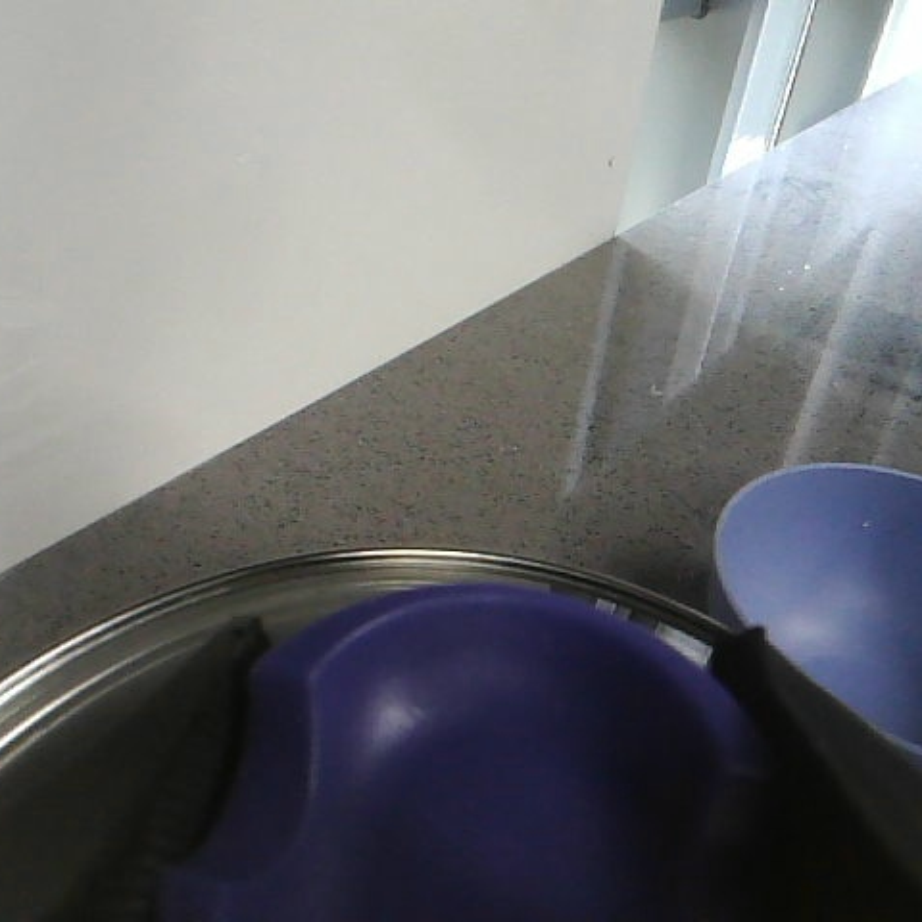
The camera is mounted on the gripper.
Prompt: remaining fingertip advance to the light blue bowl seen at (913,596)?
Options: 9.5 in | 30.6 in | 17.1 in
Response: 9.5 in

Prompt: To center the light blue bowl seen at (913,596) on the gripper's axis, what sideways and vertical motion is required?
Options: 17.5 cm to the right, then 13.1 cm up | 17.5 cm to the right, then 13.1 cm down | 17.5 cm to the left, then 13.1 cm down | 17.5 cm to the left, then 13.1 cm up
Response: 17.5 cm to the right, then 13.1 cm down

